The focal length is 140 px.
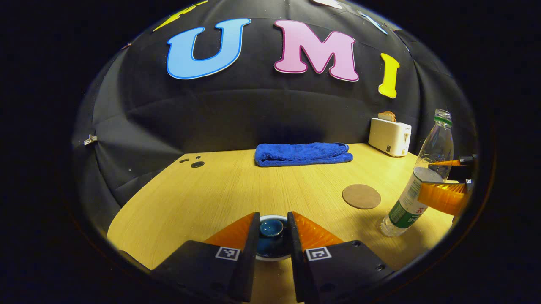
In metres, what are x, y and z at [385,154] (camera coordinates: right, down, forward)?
(0.525, 0.004, 0.444)

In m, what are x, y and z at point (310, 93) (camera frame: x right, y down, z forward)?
(0.151, -0.257, 0.439)

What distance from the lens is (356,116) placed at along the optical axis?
1.641 ft

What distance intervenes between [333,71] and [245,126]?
1.413ft

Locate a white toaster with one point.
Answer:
[389, 136]

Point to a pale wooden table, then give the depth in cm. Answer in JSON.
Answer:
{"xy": [219, 190], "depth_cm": 31.1}

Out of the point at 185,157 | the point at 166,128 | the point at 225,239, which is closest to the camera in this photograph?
the point at 225,239

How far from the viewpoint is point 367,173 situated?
1.072 feet

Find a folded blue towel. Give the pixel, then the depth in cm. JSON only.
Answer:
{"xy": [303, 153], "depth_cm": 48.4}

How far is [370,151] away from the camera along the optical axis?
1.594ft

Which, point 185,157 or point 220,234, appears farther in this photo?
point 185,157

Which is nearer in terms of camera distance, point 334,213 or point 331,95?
point 334,213

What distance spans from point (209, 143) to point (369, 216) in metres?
0.593

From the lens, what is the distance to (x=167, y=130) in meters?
0.444

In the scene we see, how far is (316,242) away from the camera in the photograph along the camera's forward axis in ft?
0.242

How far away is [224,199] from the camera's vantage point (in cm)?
27.5

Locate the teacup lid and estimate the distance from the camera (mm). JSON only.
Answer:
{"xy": [271, 228], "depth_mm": 129}

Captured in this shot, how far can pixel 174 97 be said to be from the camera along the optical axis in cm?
37.1

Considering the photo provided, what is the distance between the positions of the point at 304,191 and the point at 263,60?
0.480 metres

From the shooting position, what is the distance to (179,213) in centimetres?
21.3

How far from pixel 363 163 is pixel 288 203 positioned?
33.4 centimetres
